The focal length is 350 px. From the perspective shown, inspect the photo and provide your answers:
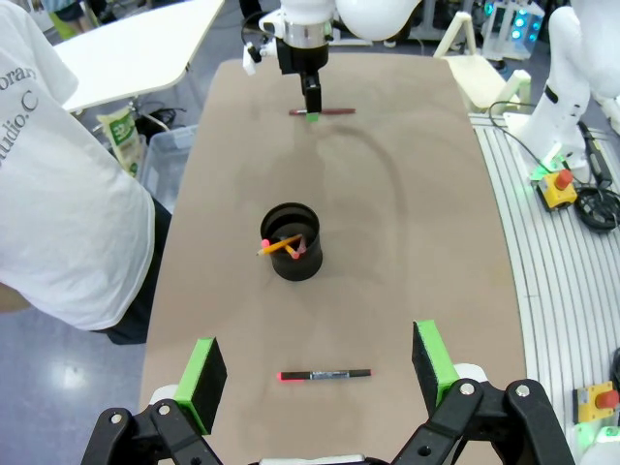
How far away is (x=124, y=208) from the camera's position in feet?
2.062

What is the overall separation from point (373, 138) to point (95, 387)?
5.377 feet

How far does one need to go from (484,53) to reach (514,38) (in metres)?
0.415

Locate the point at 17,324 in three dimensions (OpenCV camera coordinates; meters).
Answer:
(-1.768, 0.498, 1.527)

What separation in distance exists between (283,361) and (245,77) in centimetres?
66.7

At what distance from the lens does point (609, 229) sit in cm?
65.0

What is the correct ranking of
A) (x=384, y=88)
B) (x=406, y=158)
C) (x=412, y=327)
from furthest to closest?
(x=384, y=88)
(x=406, y=158)
(x=412, y=327)

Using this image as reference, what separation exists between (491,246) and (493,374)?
0.217m

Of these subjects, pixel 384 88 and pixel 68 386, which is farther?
pixel 68 386

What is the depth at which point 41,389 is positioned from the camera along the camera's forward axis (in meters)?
1.354

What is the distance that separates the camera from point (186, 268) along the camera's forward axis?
1.877 feet

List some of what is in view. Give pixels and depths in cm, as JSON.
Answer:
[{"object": "pen holder", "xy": [295, 243], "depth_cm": 48.3}]

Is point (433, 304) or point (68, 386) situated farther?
point (68, 386)

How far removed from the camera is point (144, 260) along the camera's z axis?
705 mm

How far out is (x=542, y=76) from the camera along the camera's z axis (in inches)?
87.31

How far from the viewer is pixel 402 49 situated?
228.6cm

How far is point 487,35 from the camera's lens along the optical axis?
2107 mm

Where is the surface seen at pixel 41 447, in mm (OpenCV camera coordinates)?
(-1439, 1092, 1207)
